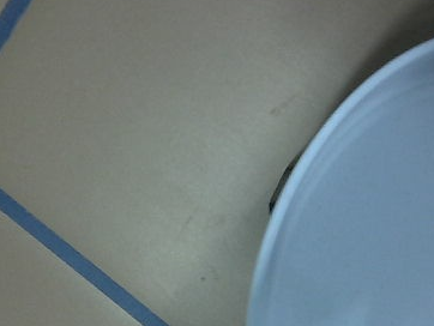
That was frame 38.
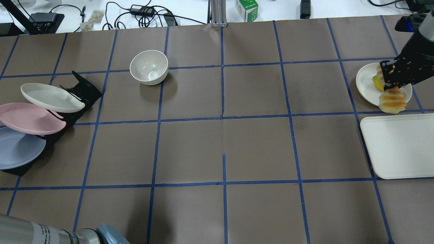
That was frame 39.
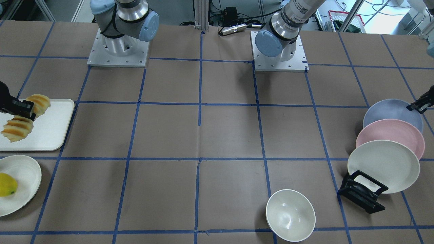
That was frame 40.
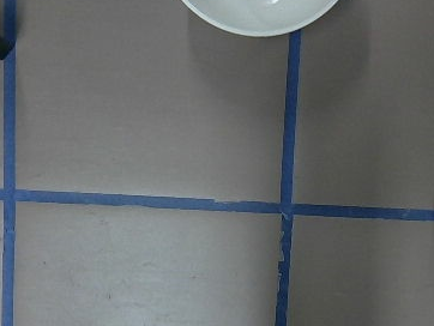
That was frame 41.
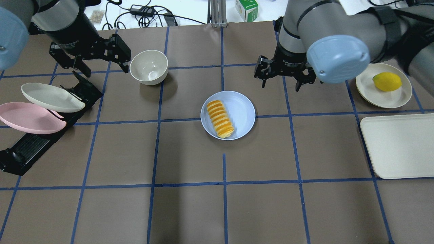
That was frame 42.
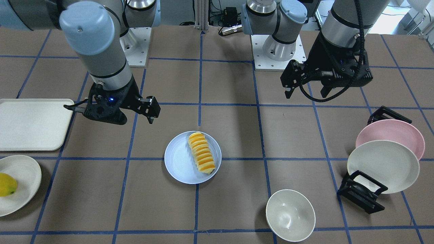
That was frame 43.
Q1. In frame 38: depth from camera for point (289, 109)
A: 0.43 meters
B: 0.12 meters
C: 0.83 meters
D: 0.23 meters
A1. D: 0.23 meters

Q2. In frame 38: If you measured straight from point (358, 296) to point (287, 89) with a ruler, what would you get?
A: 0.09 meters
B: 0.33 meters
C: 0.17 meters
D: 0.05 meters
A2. A: 0.09 meters

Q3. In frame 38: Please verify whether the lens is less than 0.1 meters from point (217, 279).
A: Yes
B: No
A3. B: No

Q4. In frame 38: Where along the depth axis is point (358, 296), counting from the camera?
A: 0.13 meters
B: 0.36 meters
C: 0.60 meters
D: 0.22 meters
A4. D: 0.22 meters

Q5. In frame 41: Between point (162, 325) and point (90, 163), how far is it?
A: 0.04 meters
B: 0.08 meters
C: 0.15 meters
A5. C: 0.15 meters

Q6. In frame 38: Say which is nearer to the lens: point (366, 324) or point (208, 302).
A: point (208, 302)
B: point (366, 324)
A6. B: point (366, 324)

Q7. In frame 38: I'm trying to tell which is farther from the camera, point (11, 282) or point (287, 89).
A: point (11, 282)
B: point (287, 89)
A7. A: point (11, 282)

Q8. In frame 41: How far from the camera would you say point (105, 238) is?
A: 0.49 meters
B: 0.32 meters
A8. A: 0.49 meters

